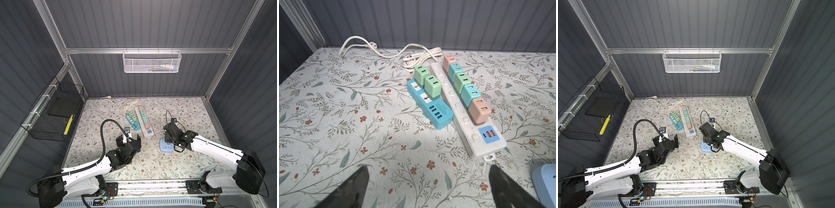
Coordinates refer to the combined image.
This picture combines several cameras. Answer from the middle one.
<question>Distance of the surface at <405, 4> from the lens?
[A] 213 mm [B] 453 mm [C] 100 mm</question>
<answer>B</answer>
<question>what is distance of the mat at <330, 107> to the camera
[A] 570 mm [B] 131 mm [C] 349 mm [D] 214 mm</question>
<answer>C</answer>
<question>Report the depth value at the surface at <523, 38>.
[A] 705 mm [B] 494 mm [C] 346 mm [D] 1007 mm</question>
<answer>B</answer>
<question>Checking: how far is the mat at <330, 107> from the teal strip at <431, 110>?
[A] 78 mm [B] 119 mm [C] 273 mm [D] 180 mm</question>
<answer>C</answer>
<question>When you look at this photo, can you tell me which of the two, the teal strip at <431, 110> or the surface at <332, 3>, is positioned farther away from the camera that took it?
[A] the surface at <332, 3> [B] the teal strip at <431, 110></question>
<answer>A</answer>
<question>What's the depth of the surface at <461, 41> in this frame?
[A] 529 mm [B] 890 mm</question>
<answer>A</answer>
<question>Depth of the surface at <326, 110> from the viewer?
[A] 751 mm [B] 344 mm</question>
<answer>B</answer>
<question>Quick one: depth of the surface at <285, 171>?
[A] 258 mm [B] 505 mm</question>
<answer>A</answer>
